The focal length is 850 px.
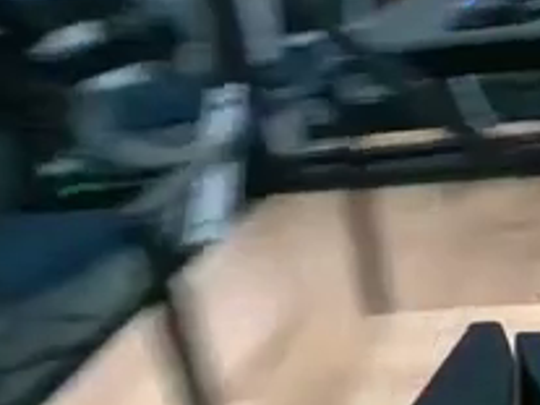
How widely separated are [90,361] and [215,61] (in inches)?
12.98

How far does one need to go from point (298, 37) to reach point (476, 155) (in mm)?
226

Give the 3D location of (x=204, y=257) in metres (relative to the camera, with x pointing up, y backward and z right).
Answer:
(-0.044, -0.711, -0.049)

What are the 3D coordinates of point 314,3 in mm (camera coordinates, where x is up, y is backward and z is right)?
(178, -772, 42)

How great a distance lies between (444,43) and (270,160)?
1.371 ft

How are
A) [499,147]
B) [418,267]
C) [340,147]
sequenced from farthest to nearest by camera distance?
[340,147]
[499,147]
[418,267]

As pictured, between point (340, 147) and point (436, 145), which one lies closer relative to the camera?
point (436, 145)

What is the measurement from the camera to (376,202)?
0.751m

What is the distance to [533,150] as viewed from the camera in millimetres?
740

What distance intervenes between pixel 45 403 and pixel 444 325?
0.824 feet

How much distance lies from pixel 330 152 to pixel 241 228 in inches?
5.73

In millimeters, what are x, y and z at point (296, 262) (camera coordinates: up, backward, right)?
(-46, -663, 22)

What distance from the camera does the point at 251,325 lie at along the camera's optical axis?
57.4 cm

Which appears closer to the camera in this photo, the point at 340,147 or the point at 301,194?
the point at 301,194

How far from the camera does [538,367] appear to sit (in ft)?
0.282

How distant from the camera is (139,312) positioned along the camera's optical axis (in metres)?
0.635

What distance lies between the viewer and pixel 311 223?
2.429 ft

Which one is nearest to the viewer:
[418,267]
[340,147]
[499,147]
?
[418,267]

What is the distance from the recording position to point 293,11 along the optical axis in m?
0.770

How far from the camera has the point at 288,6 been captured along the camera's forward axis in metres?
0.769

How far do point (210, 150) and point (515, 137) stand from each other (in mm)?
285

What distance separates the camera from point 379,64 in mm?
761

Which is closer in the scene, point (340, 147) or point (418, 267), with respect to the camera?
point (418, 267)
